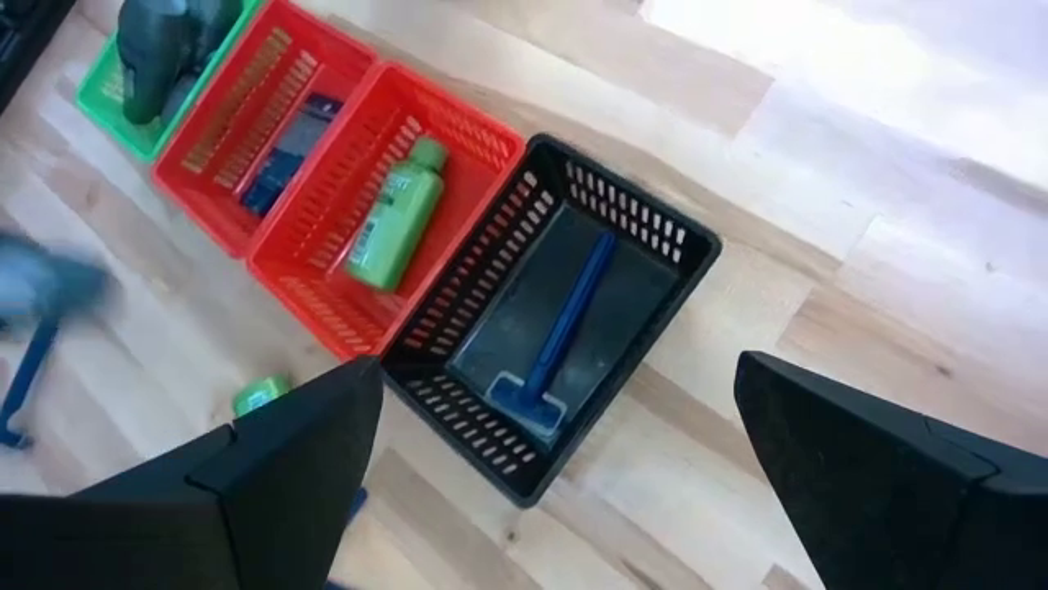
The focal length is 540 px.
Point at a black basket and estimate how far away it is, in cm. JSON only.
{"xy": [557, 312], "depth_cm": 31.0}
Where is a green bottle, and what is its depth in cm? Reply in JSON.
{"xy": [402, 213], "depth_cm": 32.7}
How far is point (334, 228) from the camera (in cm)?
35.1
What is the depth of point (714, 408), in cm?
27.9
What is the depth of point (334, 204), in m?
0.34
